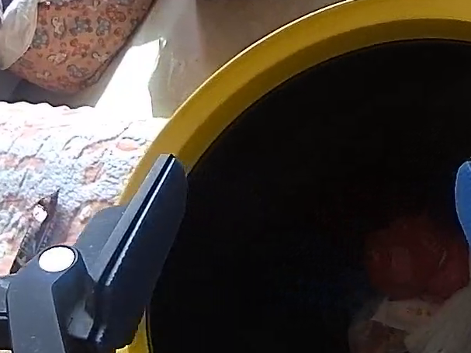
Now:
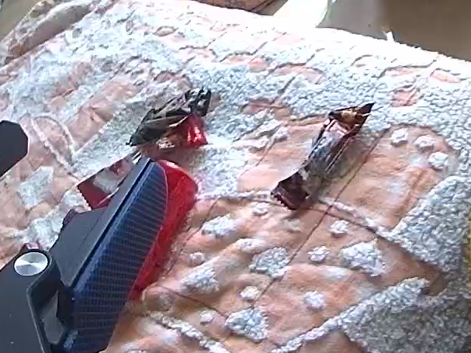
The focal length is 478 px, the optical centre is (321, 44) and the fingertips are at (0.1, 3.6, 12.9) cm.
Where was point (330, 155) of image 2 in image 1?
[37, 239]
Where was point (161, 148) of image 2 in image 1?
out of view
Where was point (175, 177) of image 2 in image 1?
out of view
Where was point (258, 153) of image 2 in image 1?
[11, 243]
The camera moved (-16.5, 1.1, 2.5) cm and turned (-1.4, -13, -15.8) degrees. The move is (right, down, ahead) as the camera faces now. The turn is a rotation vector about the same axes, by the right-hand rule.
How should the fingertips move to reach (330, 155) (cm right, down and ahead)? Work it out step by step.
Same point in image 1: (37, 239)
Lens distortion: too large to triangulate
Depth ≈ 28.2 cm
Right of the camera ≈ 0.6 cm
Down from the camera ≈ 6.7 cm
Offset = (right, down, depth) − fingertips = (0.6, 6.7, 28.2) − (0.1, 3.6, 12.9) = (0.5, 3.1, 15.3) cm
Would the fingertips close on that exact spot? no
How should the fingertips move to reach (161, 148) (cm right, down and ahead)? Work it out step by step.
Same point in image 1: out of view, so can't triangulate
Depth ≈ 33.7 cm
Right of the camera ≈ -12.0 cm
Down from the camera ≈ 7.8 cm
Offset = (right, down, depth) − fingertips = (-12.0, 7.8, 33.7) − (0.1, 3.6, 12.9) = (-12.1, 4.2, 20.8) cm
Would the fingertips close on that exact spot? no
